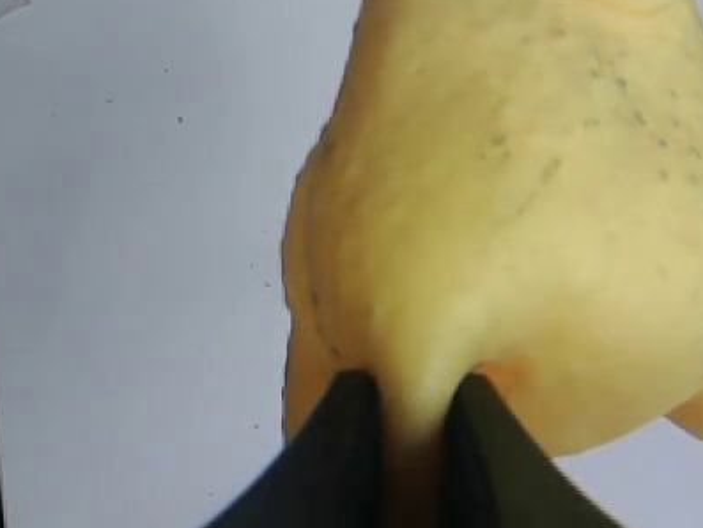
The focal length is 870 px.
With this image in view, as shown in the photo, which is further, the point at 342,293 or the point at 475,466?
the point at 342,293

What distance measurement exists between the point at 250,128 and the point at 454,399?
0.375m

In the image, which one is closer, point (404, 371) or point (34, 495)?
point (404, 371)

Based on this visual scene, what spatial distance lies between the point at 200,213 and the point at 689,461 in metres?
0.273

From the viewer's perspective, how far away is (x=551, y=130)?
12.2 cm

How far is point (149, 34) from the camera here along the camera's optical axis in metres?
0.478

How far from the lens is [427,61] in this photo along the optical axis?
124 millimetres

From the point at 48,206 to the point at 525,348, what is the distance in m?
0.380

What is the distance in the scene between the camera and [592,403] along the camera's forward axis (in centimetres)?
13.0

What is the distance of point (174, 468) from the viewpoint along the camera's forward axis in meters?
0.422

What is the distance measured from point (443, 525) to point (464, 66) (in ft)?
0.204

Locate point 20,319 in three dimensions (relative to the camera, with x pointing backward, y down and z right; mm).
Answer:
(-440, 27, -161)

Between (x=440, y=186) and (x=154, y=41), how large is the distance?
1.294 ft

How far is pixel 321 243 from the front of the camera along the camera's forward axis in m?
0.122

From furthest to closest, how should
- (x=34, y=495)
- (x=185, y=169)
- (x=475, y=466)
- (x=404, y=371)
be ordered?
(x=185, y=169)
(x=34, y=495)
(x=404, y=371)
(x=475, y=466)

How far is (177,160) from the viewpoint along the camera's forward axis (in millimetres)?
461

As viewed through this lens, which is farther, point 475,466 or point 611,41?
point 611,41

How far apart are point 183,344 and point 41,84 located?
16.1 cm

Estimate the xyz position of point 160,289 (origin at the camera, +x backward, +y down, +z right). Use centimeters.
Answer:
(-44.3, 1.3, -9.5)

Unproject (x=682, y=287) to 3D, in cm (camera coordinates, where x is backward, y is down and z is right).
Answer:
(-12.6, 0.4, 4.9)

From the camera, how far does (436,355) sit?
11.1 centimetres

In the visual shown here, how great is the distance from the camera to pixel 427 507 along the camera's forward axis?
0.109 meters

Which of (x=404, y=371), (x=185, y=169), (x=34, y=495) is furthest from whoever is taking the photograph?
(x=185, y=169)
